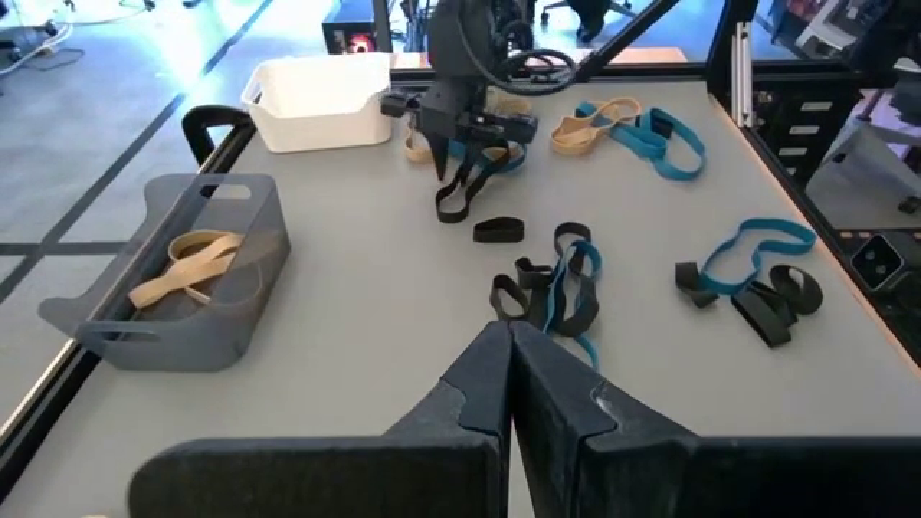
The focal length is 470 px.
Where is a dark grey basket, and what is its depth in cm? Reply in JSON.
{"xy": [187, 335], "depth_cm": 36.6}
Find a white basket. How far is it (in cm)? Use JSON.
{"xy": [311, 95], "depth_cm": 73.5}
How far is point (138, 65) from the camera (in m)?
3.06
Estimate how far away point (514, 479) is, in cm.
32.8
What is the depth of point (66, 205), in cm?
201.5
